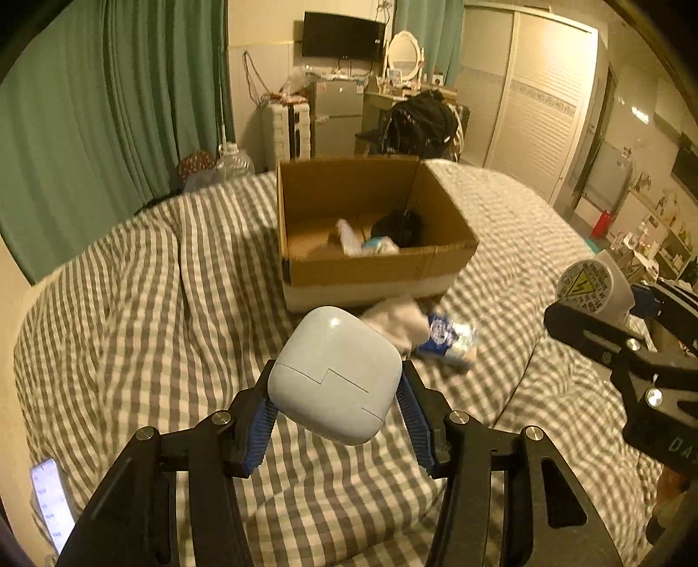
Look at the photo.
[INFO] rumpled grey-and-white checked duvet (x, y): <153, 305>
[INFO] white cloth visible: yes
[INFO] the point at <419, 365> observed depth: 0.29 metres
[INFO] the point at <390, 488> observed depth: 0.20 metres
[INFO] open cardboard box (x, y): <375, 266>
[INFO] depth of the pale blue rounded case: 0.09 metres
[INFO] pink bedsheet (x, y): not found
